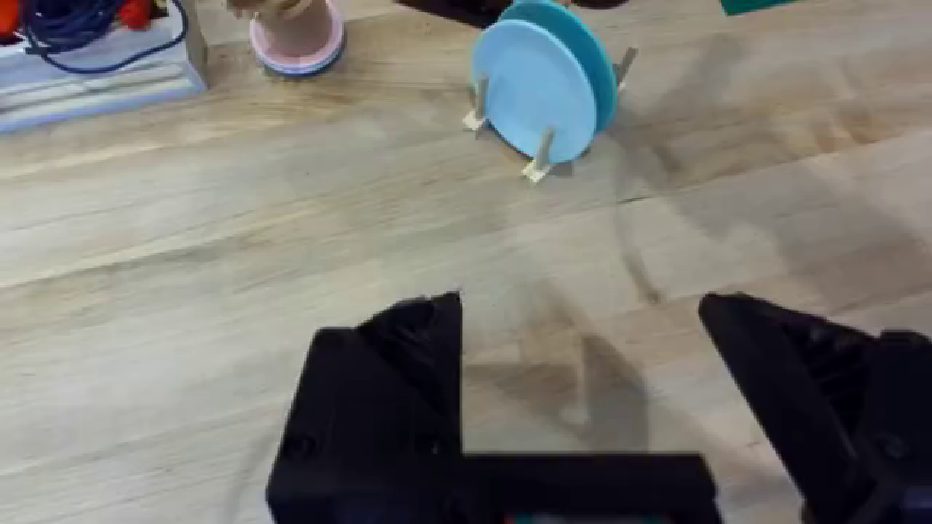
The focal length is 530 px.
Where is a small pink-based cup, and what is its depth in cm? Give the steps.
Location: (299, 37)
Opposite edges: (257, 57), (341, 22)
Span in the image = sqrt((341 - 257)**2 + (57 - 22)**2) = 91 px
Real span ~ 7.8 cm
Depth = focal length * real span / span in the image = 530 * 7.8 / 91 = 45.4 cm
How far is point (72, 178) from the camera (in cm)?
43.1
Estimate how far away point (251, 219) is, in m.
0.429
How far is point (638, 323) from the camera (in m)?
0.421
